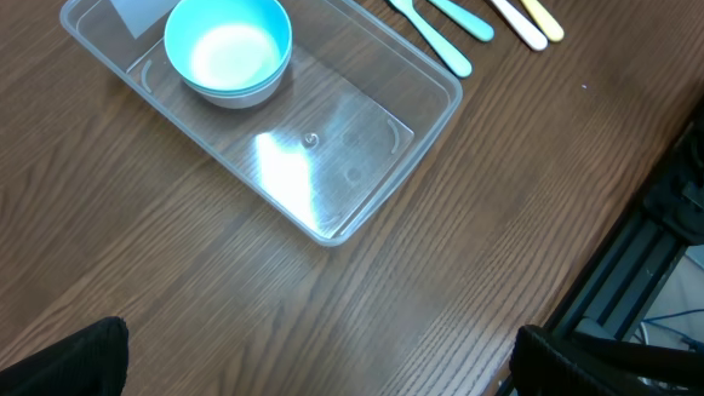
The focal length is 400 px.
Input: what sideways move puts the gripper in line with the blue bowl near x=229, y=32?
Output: About 9.9 centimetres to the left, I think.
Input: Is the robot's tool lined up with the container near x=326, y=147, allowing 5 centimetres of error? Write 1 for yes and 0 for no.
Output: 0
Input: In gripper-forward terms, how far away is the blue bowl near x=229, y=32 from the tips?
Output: 38.8 centimetres along the approach axis.
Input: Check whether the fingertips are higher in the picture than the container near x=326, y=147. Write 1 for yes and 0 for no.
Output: 0.
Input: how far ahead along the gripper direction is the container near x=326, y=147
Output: The container near x=326, y=147 is 32.9 centimetres ahead.
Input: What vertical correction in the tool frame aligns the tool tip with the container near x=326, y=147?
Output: Go 6.3 centimetres down.
